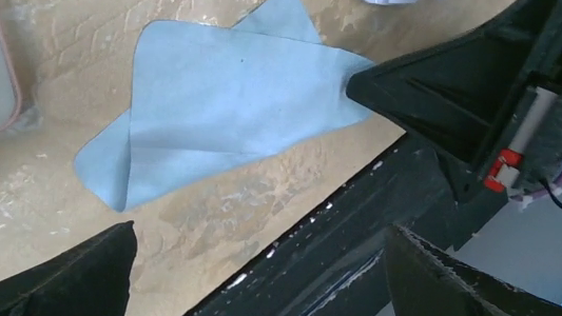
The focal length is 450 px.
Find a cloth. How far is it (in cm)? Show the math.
Position in the image: (240, 85)
Opposite edges: (188, 24), (241, 165)
Apparent size = sqrt((241 - 188)**2 + (165 - 24)**2) = 151 px
True size ~ 7.8 cm
Distance = focal length * true size / apparent size = 450 * 7.8 / 151 = 23.2 cm
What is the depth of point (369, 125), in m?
0.286
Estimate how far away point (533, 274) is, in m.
0.445
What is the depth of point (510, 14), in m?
0.183
